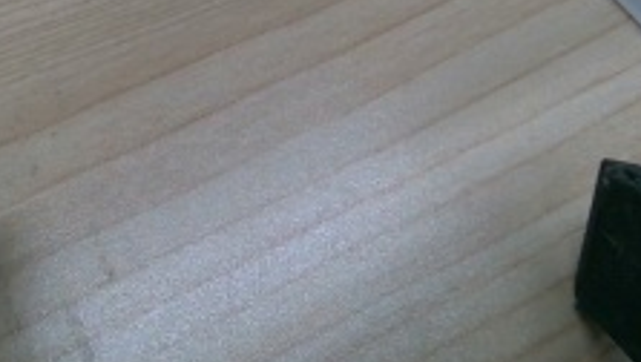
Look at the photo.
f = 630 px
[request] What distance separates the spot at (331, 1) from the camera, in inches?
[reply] 4.9 in.
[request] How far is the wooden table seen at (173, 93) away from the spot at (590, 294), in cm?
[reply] 7.3 cm.
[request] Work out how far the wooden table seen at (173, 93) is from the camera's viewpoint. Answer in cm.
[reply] 11.1 cm.
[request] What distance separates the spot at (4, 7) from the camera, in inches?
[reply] 4.4 in.
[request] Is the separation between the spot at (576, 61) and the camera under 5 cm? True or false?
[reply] False.
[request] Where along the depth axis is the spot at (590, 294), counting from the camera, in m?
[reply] 0.098 m.
